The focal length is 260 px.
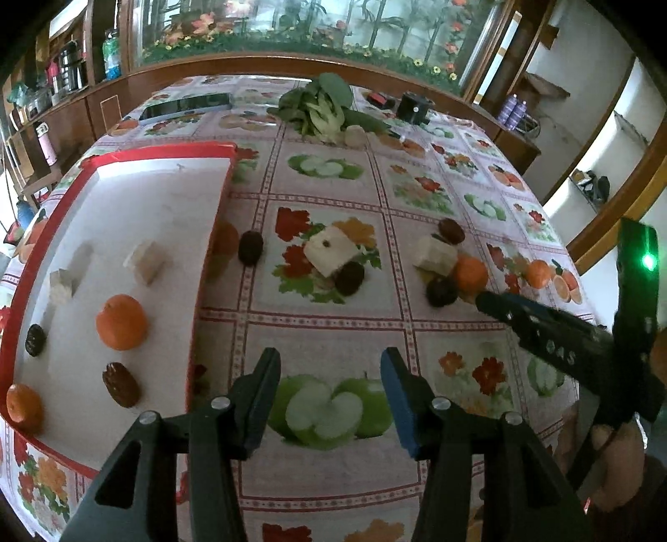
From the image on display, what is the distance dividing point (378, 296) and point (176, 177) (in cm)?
23.5

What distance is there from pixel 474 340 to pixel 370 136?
1.036 feet

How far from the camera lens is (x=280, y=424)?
0.14 meters

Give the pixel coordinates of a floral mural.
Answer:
[312,24]

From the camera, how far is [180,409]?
0.12m

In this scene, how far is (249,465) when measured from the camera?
0.387 feet

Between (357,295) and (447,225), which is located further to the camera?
(447,225)

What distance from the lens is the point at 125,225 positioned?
0.577 ft

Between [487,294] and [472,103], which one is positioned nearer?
[487,294]

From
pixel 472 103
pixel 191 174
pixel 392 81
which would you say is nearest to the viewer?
pixel 191 174

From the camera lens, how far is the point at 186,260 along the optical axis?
0.571 ft

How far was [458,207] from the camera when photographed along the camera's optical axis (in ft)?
0.96

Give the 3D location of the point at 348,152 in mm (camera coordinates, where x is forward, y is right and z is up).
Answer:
(296, 24, 172)

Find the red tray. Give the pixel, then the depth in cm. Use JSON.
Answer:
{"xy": [174, 271], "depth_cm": 16.7}

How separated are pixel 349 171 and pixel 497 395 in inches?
10.85

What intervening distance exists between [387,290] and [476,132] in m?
0.57

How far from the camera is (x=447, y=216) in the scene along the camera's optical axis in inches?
10.79

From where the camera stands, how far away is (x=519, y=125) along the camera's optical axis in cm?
95.9

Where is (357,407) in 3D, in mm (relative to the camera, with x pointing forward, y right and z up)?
(150, 18, -76)
